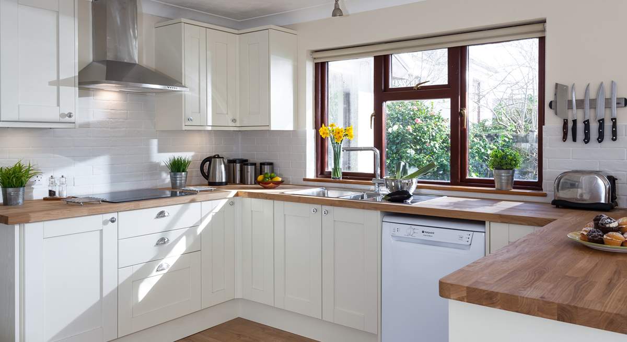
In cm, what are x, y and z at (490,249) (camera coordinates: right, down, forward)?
(94, 42, 273)

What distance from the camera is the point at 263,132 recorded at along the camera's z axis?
15.4ft

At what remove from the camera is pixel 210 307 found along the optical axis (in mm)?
3820

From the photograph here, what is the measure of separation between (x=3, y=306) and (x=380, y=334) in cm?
215

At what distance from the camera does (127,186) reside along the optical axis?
3.96 metres

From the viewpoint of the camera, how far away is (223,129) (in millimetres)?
4254

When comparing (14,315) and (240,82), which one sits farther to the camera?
(240,82)

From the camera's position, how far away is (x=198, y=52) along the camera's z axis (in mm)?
4031

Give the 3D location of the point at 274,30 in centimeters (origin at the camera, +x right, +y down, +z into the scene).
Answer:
(-32, -114, 418)

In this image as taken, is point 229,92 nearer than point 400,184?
No

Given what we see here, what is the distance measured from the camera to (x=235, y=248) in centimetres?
391

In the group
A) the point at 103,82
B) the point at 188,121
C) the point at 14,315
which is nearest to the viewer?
the point at 14,315

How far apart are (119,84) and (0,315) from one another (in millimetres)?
1534

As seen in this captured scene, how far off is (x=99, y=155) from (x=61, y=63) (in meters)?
0.81

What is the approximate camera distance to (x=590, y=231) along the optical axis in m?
1.90

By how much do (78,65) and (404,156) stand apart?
2.42 metres

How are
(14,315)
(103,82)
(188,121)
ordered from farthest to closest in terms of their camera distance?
(188,121), (103,82), (14,315)

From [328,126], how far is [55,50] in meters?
2.09

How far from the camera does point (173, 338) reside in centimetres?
356

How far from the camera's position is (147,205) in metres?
3.30

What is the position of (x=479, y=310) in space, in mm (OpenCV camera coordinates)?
(467, 392, 1449)

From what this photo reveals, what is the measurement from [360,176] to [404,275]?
1345 mm

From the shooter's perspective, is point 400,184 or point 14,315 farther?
point 400,184
